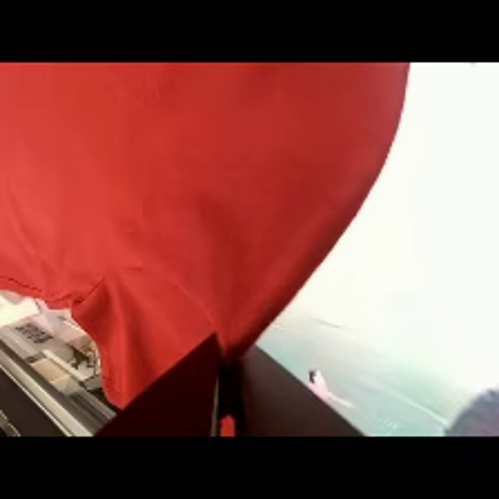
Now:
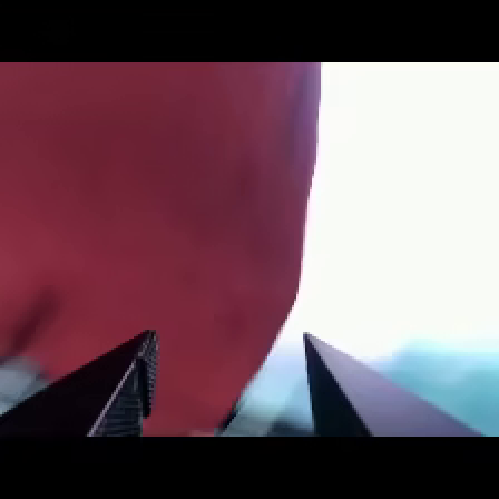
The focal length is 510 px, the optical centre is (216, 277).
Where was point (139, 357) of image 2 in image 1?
on the gripper
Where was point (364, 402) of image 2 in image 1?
on the gripper
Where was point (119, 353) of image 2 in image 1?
on the gripper
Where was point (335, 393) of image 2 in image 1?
on the gripper
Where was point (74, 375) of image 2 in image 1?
on the gripper
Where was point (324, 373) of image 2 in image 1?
on the gripper
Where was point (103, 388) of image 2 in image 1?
on the gripper
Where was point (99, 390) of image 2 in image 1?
on the gripper
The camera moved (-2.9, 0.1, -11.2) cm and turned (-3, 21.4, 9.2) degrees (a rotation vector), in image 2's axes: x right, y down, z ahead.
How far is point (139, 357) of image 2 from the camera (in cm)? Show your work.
Same point in image 1: it moves with the camera, so can't triangulate
Depth by eye ≈ 14.2 cm
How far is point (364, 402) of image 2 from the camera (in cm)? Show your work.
Same point in image 1: it moves with the camera, so can't triangulate
Depth by eye ≈ 11.6 cm
